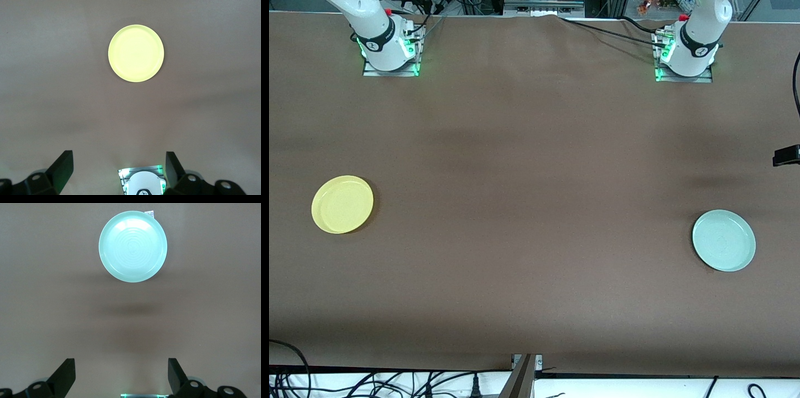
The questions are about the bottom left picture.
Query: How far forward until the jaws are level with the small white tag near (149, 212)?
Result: 26.8 centimeters.
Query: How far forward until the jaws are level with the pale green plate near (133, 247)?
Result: 28.8 centimeters.
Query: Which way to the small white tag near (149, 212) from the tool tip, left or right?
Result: Right.
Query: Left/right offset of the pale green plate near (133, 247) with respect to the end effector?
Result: Right 1.3 centimeters.
